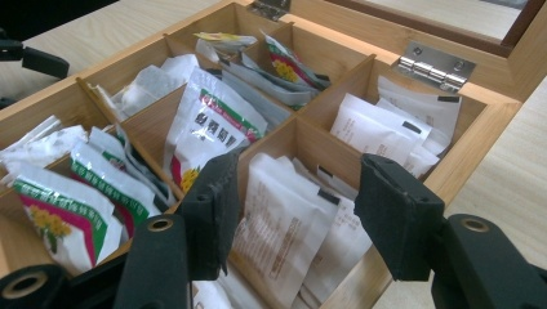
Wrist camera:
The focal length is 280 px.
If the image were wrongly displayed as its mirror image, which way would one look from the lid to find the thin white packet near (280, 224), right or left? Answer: right
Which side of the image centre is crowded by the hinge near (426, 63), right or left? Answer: right
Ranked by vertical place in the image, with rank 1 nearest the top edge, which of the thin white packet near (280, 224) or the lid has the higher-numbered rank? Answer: the thin white packet
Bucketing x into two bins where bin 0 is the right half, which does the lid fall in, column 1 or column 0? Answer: column 0
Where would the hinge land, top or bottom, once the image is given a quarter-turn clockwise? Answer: bottom
